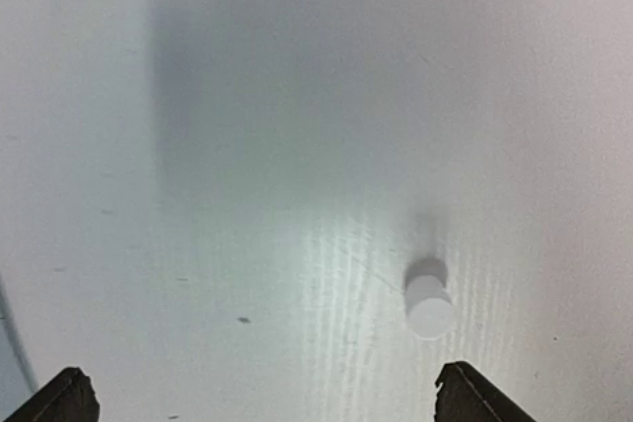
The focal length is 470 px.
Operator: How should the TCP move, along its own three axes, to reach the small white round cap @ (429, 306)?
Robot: Right: 67 mm, then down: 42 mm, then forward: 69 mm.
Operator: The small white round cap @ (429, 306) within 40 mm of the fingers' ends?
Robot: No.
